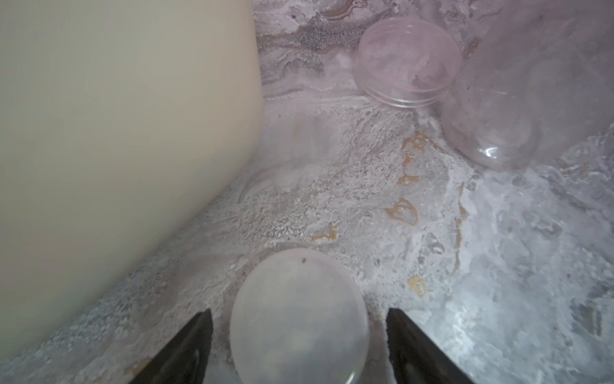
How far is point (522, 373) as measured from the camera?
10.0cm

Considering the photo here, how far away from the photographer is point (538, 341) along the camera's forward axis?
10.4 cm

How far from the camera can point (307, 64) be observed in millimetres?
166

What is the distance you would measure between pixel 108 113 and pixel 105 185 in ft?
0.071

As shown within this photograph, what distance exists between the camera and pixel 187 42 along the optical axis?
0.217 feet

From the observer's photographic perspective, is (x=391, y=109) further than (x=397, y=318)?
Yes

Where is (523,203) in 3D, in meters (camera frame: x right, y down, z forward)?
(0.116, 0.006, 0.128)

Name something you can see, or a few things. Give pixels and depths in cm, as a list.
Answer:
- loose lid (299, 323): 10.2 cm

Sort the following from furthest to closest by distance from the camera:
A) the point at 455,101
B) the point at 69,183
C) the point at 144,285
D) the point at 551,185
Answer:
the point at 455,101
the point at 551,185
the point at 144,285
the point at 69,183

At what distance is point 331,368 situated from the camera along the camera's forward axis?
0.097m

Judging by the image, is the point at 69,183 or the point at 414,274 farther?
the point at 414,274

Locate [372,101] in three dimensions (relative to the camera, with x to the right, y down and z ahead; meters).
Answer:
(0.043, -0.056, 0.154)

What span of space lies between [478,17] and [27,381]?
13.37 inches

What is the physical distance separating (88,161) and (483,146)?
183mm

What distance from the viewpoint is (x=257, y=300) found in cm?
10.5

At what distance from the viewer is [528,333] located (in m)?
0.105

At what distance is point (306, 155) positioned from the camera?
0.452ft

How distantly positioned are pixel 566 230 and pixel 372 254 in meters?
0.101
